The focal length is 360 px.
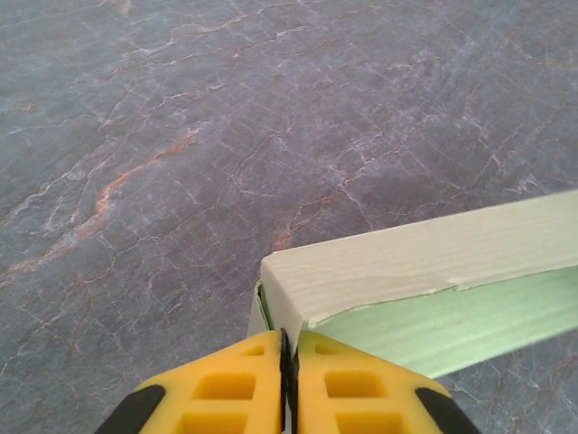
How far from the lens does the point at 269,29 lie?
328 millimetres

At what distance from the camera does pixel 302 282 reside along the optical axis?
94 mm

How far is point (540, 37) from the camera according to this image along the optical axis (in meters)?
0.396

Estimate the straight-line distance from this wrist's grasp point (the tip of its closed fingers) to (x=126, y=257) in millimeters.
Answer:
144

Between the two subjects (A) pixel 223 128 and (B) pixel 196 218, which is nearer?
(B) pixel 196 218

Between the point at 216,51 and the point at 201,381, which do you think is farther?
the point at 216,51

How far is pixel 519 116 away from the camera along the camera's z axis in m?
0.323

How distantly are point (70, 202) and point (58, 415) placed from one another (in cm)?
11.6

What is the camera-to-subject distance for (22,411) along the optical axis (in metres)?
0.162

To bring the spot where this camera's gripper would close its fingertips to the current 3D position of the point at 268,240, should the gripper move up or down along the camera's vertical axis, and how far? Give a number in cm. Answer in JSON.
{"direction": "up", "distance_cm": 2.1}

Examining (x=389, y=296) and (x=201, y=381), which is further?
(x=389, y=296)

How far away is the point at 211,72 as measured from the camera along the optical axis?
28.8 cm

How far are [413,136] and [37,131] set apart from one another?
276mm

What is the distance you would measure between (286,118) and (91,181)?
0.145 meters

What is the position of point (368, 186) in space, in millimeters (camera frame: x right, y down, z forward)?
(60, -22, 256)

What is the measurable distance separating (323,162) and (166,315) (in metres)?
0.148

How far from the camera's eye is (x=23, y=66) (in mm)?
262

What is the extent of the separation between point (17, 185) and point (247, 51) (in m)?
0.204

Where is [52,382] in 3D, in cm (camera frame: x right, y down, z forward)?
(-11.1, 7.9, 16.9)

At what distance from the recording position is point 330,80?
1.002ft

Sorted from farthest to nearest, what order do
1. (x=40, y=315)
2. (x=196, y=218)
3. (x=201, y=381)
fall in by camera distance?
1. (x=196, y=218)
2. (x=40, y=315)
3. (x=201, y=381)

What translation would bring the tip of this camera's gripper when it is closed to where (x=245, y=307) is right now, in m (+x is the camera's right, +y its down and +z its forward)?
(-0.023, 0.016, 0.107)

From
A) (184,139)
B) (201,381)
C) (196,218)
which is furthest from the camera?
(184,139)

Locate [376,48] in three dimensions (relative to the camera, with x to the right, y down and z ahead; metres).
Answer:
(0.088, -0.163, 0.339)

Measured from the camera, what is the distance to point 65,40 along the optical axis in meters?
0.282

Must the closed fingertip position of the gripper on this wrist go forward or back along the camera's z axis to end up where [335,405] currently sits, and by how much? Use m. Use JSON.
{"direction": "back", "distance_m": 0.036}

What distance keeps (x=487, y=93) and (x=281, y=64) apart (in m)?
0.196
